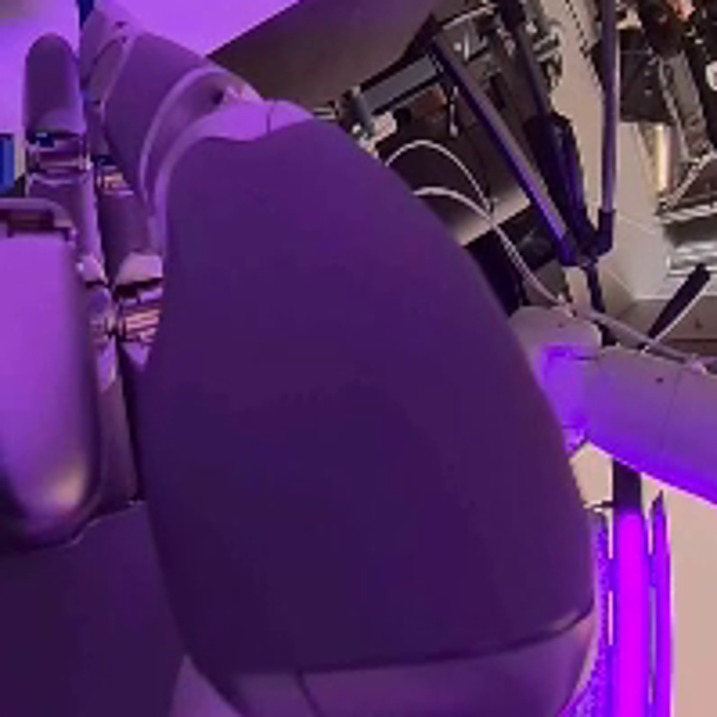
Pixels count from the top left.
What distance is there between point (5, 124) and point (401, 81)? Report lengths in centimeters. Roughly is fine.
That's roughly 130 centimeters.
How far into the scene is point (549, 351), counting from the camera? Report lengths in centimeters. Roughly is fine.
Estimated at 51 centimeters.
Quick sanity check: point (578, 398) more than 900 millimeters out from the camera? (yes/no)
no
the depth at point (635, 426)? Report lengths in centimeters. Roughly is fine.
47 centimeters from the camera.
